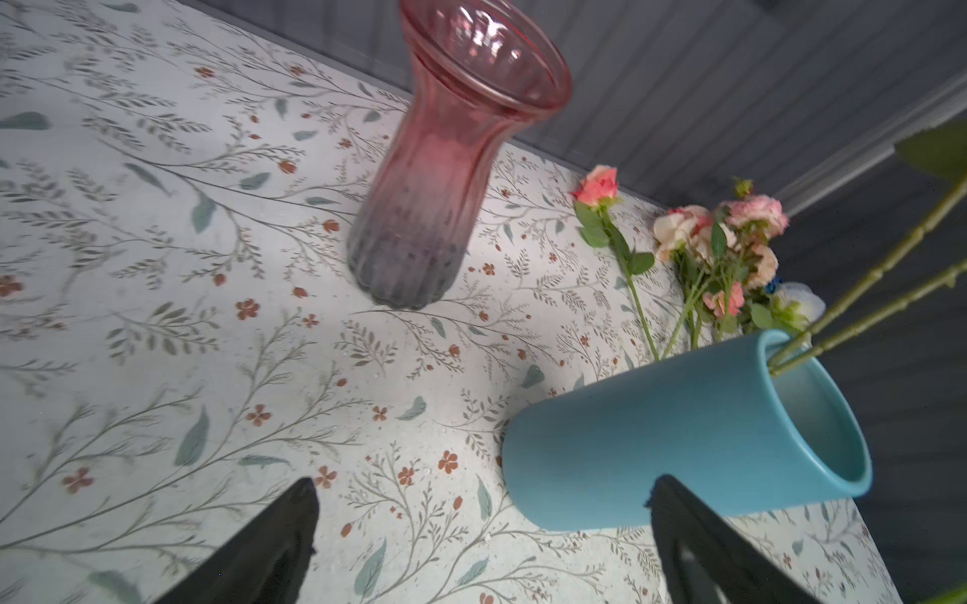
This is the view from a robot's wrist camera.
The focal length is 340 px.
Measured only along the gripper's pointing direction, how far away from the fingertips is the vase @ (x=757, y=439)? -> Close to 0.038 m.
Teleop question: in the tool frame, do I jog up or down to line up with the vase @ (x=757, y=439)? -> It's down in the gripper's frame.
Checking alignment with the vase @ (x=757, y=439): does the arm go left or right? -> It's right for the vase @ (x=757, y=439).
